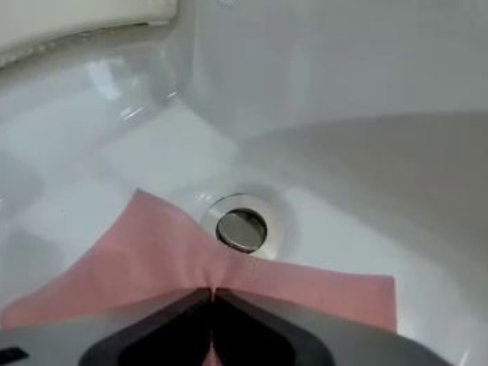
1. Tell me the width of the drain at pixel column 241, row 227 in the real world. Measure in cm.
5.5 cm
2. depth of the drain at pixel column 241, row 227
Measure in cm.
14.7 cm
